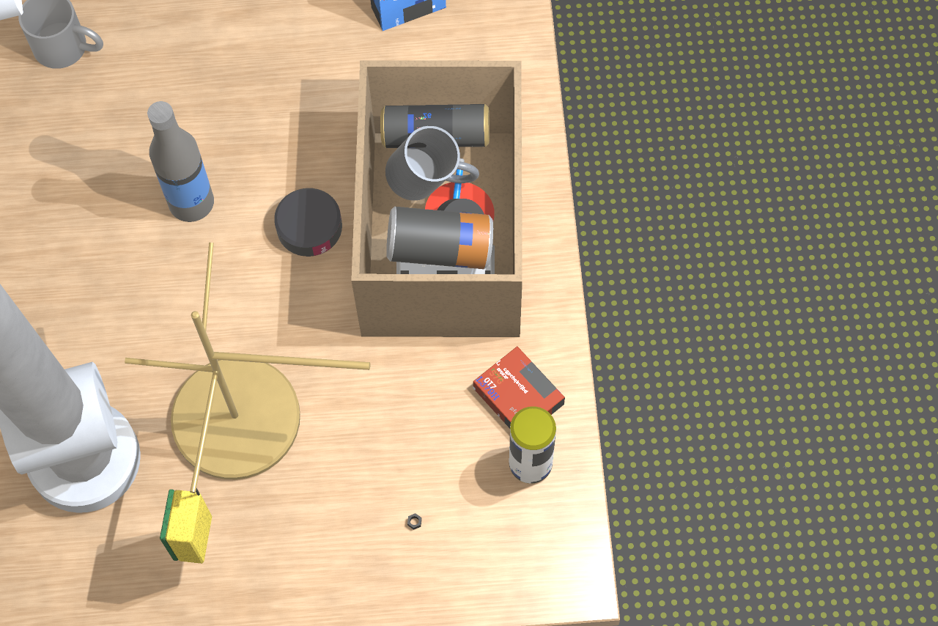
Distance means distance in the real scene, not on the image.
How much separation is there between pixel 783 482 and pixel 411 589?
962 mm

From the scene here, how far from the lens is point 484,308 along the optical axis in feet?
6.829

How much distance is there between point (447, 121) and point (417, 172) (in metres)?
0.079

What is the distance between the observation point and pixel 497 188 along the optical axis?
224.5cm

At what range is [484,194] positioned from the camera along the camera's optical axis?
2176 millimetres

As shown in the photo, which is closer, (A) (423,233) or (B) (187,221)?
(A) (423,233)

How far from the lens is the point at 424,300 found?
2.063 metres

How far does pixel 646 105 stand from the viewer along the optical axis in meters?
3.087

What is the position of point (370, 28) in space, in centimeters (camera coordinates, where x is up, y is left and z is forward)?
(38.9, 13.5, 234.9)

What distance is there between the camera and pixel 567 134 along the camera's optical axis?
306.5 centimetres

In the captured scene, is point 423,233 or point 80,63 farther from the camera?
point 80,63

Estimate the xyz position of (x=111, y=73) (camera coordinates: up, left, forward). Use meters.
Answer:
(0.324, 0.484, 2.325)

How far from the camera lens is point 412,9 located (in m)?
2.329

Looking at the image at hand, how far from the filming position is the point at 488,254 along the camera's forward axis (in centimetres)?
204.7

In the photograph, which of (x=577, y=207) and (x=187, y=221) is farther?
(x=577, y=207)

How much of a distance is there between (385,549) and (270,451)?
0.610 feet

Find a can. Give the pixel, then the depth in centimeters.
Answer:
(532, 444), 196.6 centimeters

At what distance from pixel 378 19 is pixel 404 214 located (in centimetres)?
41.7
